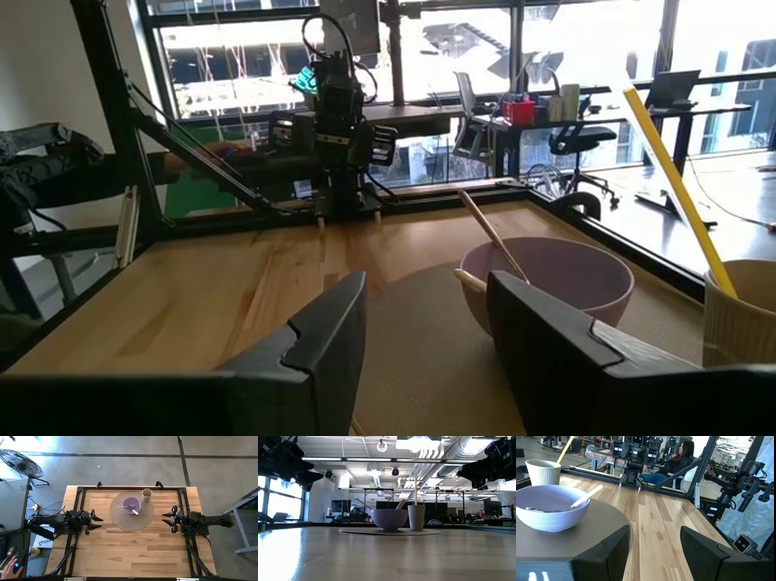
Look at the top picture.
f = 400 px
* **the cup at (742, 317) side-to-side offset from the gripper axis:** right 20.3 cm
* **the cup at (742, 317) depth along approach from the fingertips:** 10.9 cm
